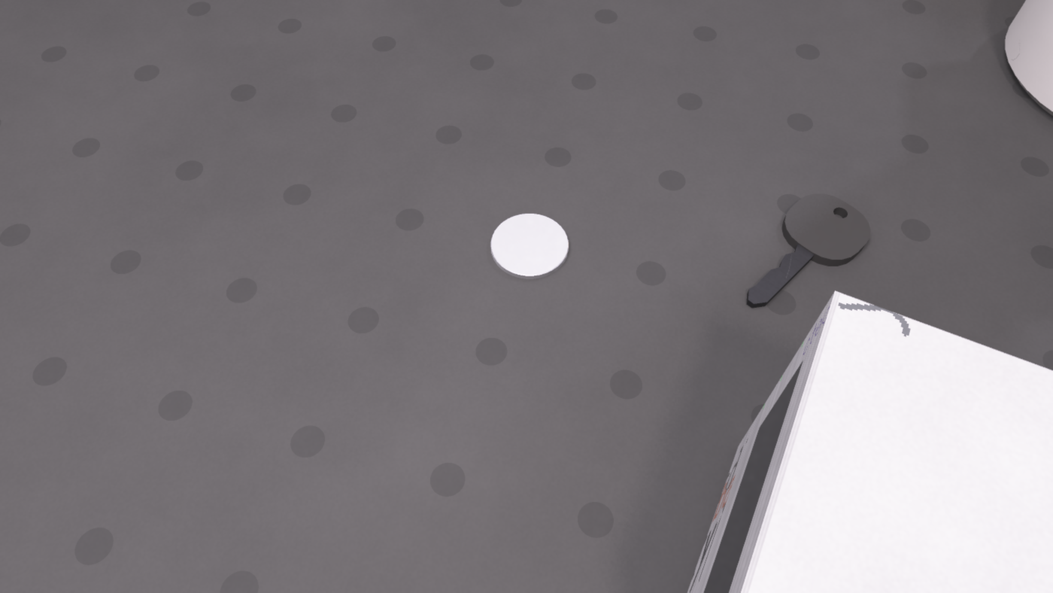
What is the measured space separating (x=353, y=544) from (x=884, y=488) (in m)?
0.112

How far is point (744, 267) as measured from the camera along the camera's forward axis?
0.690 ft

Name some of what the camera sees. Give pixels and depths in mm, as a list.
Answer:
- coin (529, 246): 212 mm

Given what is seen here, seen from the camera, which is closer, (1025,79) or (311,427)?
(311,427)

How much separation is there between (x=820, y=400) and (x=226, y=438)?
13.6 cm

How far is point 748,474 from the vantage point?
141 mm

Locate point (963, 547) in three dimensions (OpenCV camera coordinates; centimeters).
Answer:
(5.8, 3.4, 10.1)

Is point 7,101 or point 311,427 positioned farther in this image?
point 7,101

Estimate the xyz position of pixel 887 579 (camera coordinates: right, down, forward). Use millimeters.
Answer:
(47, 37, 99)

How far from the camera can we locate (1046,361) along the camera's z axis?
0.639 feet

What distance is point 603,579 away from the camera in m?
0.165

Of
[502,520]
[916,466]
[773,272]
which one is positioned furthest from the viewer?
[773,272]

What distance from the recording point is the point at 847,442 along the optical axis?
0.109 m

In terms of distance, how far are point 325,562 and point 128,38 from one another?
0.199 meters

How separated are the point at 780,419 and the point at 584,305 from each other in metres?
0.082

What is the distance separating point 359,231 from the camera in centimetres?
21.7

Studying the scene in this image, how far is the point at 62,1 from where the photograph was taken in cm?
27.4

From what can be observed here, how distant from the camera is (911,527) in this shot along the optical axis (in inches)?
4.05
